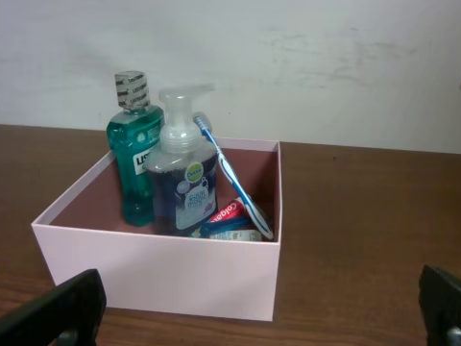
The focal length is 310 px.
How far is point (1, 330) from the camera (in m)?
0.063
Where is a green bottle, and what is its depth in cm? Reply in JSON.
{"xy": [133, 128], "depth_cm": 32.0}
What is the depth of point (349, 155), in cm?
58.7
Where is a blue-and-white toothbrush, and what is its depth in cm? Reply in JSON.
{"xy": [254, 210], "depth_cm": 35.2}
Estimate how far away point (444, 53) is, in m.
0.528
